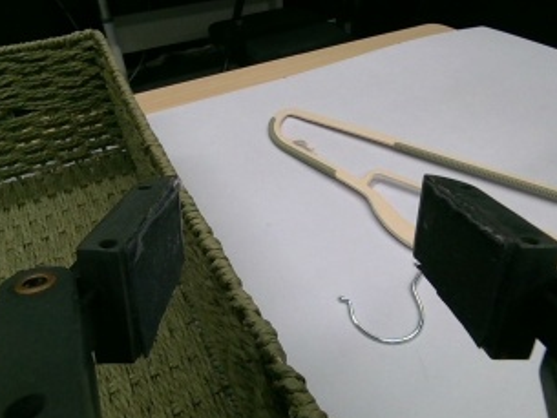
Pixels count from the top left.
The depth at the basket wall at (26, 150) is 34 cm.
A string stretched from pixel (472, 355) to the basket wall at (26, 150) would measure 38 cm.
The real-world distance between pixel (163, 386) and pixel (86, 99) is approximately 25 cm.
The estimated depth of pixel (163, 386) from the camera is 22 cm.
When pixel (86, 99) and pixel (375, 382) are compared by camera distance, the farther is pixel (86, 99).
The straight-line distance between pixel (400, 274) and pixel (221, 375) is 14 cm.
In this image, the depth of pixel (338, 378) is roughly 23 cm.
The straight-line distance between pixel (338, 378) and pixel (375, 382) is 2 cm.
